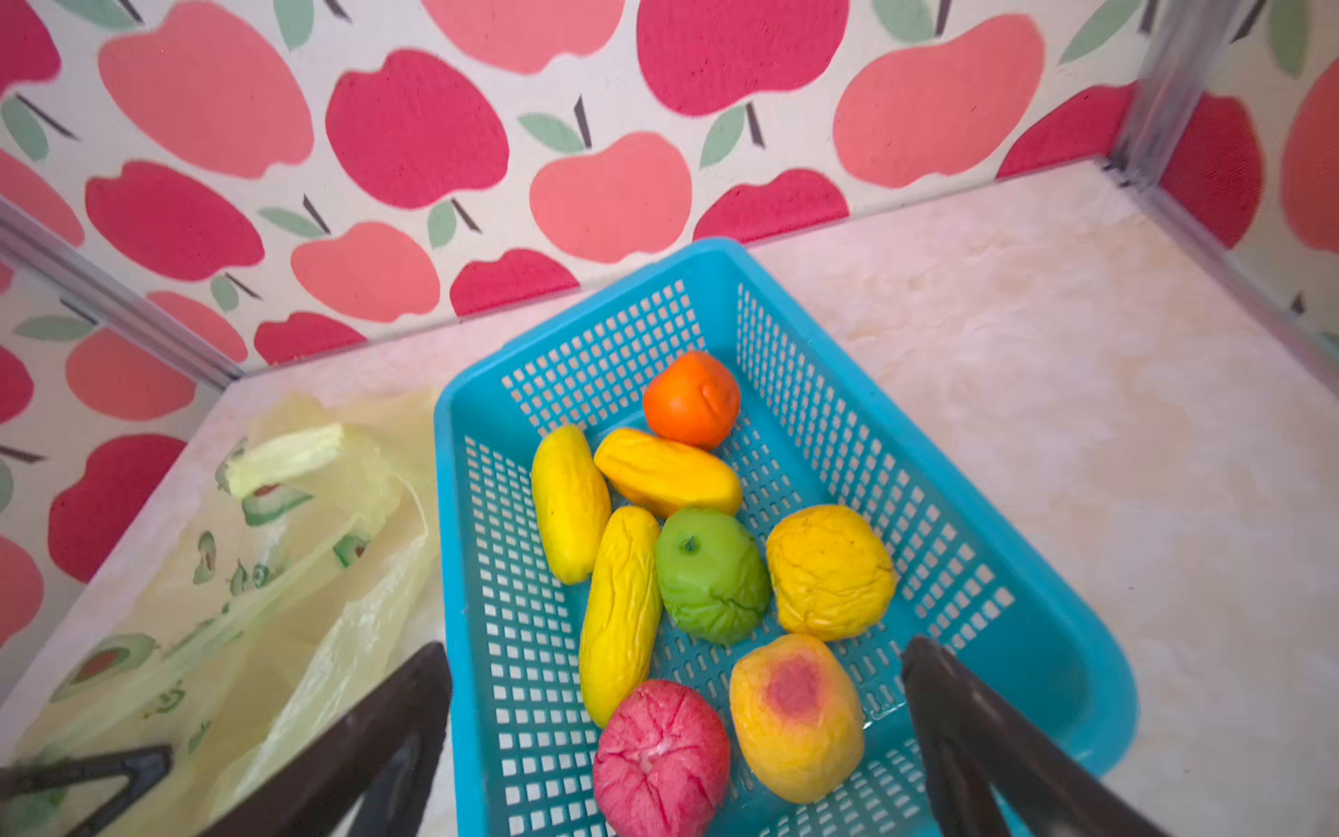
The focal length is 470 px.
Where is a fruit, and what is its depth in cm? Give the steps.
Location: (714, 577)
Edge pixels: (660, 595), (760, 556)
Apparent size = √((760 - 660)² + (595 - 556)²) = 107 px
True size ≈ 6.3 cm
Distance from the camera = focal length × true size / apparent size = 470 × 6.3 / 107 = 27.7 cm
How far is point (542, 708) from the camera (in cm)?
26.3
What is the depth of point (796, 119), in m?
0.47
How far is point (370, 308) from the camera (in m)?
0.66
